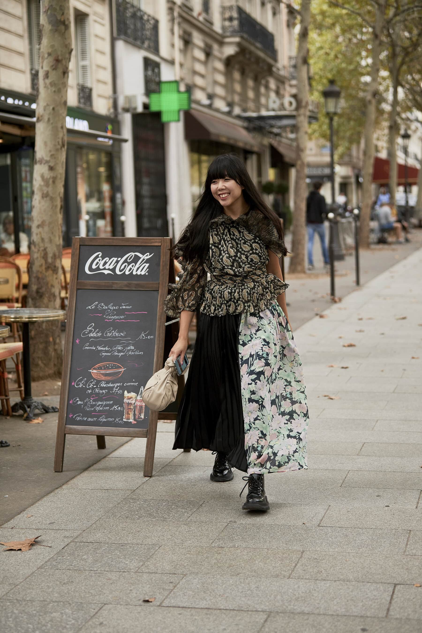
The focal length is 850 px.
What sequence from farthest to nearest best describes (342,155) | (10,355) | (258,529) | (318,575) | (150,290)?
(342,155), (10,355), (150,290), (258,529), (318,575)

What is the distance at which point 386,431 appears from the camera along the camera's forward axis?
5910 mm

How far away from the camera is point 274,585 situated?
3387mm

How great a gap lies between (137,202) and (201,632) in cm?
2067

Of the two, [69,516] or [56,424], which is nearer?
[69,516]

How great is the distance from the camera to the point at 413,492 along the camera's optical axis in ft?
15.0

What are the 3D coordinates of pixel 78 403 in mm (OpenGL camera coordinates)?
(-808, -530, -5184)

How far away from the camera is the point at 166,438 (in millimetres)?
5941

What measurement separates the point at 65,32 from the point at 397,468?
4786mm

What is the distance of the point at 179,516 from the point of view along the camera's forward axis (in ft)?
14.1

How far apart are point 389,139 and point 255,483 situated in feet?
108

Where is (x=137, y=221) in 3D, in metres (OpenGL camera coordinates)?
(-2.01, 2.61, -23.27)

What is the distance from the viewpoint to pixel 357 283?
52.4ft

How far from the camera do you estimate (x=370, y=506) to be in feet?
14.3

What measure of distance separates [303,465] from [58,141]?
4316mm

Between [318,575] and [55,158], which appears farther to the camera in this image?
[55,158]

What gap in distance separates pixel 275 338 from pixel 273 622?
1.67m

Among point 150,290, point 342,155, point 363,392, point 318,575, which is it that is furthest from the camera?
point 342,155

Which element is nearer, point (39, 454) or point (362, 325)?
point (39, 454)

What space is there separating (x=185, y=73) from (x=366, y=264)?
393 inches

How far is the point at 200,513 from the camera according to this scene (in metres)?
4.33

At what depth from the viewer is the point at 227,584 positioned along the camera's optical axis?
134 inches

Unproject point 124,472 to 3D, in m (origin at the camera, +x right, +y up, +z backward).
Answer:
(-0.52, -0.94, -5.13)
